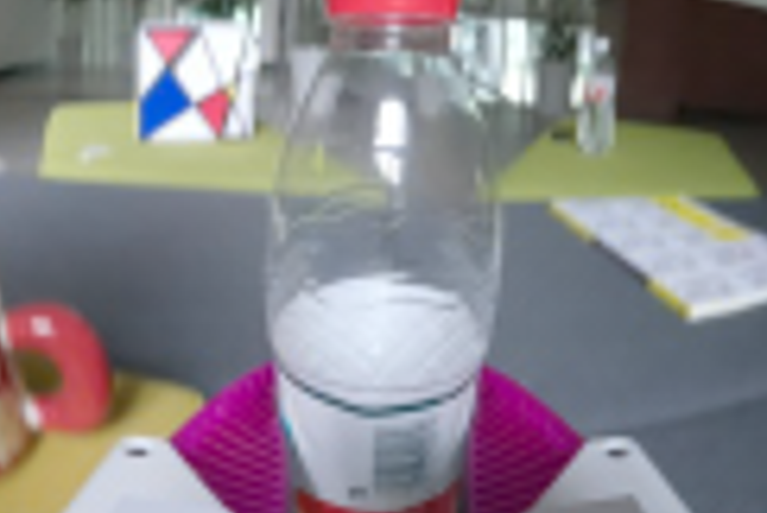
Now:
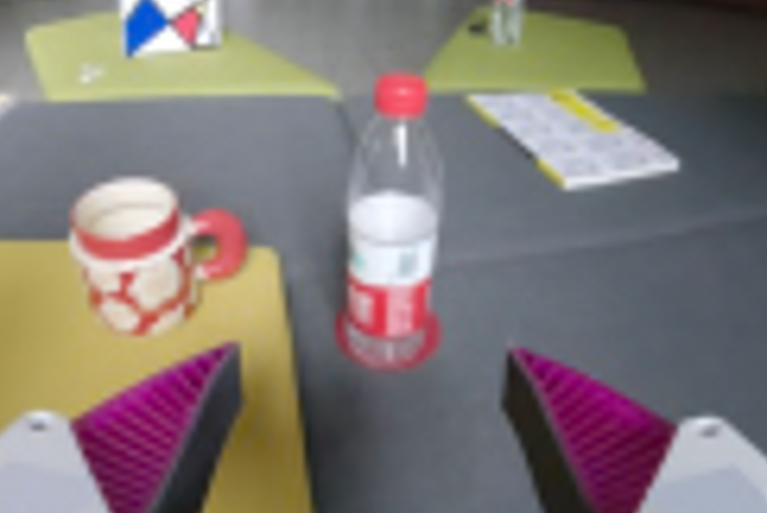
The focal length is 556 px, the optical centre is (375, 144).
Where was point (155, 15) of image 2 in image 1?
[177, 95]
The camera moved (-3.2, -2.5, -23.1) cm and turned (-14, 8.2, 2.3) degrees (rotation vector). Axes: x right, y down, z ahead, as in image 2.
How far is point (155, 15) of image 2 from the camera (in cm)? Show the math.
In image 1: (177, 95)
Lens distortion: too large to triangulate
Depth by eye ≈ 106.5 cm
